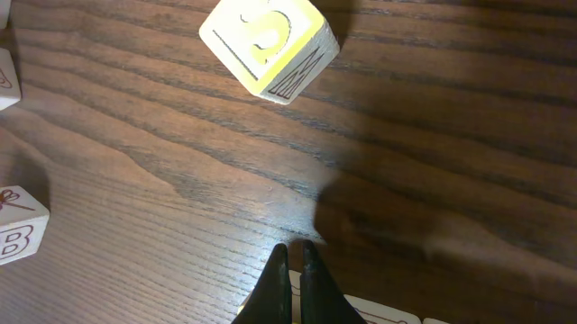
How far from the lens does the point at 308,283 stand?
0.067 m

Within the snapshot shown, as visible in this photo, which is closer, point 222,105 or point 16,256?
point 222,105

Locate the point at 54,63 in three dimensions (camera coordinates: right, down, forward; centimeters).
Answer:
(-12.4, -5.2, 15.5)

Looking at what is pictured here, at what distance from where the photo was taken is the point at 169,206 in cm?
13.8

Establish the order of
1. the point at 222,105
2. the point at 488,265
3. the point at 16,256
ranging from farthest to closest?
the point at 16,256 > the point at 222,105 > the point at 488,265

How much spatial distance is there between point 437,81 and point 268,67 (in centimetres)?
5.8

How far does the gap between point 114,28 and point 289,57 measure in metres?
0.107

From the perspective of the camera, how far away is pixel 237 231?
0.418 ft

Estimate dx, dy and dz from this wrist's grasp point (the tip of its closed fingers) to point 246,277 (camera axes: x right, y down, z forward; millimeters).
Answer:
(-17, 16, 33)

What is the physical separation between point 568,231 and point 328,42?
0.096 metres

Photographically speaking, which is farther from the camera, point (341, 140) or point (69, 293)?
point (69, 293)

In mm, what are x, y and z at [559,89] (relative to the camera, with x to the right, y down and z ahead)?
(84, -22, 89)

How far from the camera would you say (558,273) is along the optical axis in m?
0.092

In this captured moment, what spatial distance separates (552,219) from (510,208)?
11 millimetres

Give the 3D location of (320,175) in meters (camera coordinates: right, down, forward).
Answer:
(0.014, 0.006, 0.114)

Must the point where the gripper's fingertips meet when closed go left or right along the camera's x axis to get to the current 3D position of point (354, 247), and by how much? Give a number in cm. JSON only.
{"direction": "right", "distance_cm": 2.7}

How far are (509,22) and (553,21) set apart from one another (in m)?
0.011

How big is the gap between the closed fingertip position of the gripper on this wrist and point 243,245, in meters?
0.037

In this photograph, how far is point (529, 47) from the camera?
91mm

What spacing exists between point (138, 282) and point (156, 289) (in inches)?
0.45

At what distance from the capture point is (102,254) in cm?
15.4

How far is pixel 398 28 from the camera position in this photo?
102mm

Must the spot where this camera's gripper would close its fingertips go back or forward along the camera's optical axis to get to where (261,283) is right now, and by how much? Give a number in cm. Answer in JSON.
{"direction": "back", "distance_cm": 2.6}

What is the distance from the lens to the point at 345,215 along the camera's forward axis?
0.112 m

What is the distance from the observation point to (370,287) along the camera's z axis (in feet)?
0.364

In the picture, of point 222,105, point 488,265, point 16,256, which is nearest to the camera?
point 488,265

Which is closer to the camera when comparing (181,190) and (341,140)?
(341,140)
